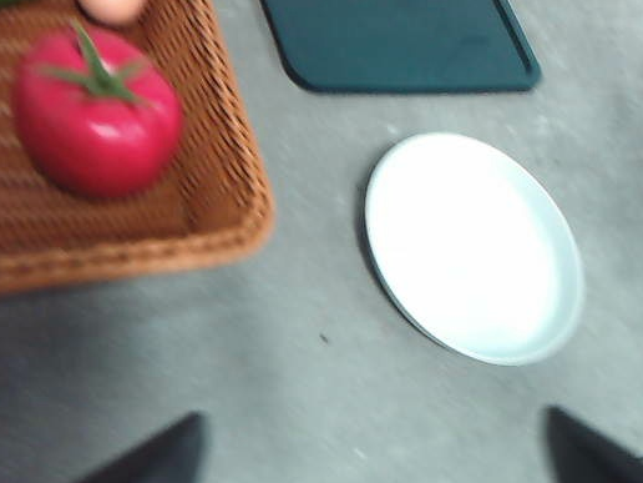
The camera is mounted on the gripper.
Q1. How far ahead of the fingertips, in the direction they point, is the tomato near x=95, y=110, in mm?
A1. roughly 177 mm

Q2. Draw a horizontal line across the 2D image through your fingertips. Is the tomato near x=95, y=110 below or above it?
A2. above

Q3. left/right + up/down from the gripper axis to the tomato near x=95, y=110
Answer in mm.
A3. left: 134 mm, up: 55 mm

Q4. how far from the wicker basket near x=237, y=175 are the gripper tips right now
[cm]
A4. roughly 22.5 cm

